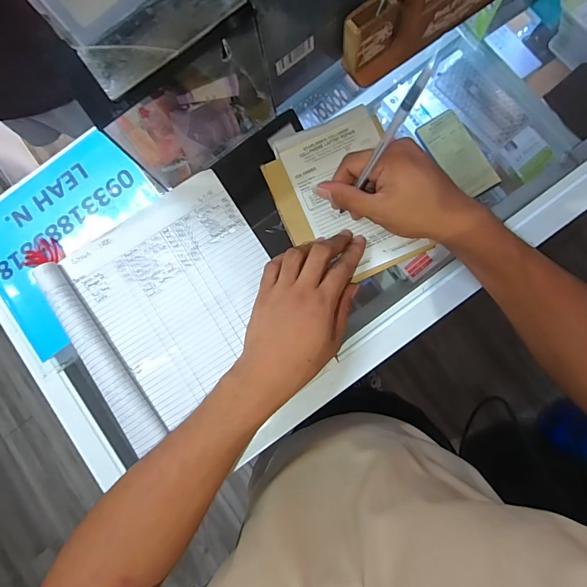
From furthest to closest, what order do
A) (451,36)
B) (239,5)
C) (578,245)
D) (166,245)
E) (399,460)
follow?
(578,245), (451,36), (166,245), (399,460), (239,5)

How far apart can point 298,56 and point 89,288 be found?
1.047ft

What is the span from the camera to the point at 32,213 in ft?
1.37

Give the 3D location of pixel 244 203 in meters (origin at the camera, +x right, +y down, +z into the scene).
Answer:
(-0.067, -0.124, 0.502)

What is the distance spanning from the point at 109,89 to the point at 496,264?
348 millimetres

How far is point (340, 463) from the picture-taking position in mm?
354

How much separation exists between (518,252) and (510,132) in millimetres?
435

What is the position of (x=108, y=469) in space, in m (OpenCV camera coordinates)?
(-0.195, 0.185, 0.382)

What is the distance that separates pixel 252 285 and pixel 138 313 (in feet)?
0.41

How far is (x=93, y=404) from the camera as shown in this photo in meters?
0.40

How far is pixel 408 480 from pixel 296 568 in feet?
0.41

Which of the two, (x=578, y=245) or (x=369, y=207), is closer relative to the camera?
(x=369, y=207)

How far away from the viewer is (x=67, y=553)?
0.31 metres

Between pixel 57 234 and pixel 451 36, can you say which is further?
pixel 451 36

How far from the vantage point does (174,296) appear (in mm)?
387

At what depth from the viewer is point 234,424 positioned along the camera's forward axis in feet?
1.04

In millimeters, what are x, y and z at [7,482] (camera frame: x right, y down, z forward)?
(-1219, 806, 1551)

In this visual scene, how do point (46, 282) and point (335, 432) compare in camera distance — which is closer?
point (46, 282)

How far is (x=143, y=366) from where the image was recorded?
1.252 feet

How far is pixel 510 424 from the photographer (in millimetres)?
1278

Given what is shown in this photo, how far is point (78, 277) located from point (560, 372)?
488mm

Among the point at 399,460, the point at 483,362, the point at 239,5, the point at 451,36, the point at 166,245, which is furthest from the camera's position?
the point at 483,362

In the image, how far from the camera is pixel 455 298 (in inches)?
14.51
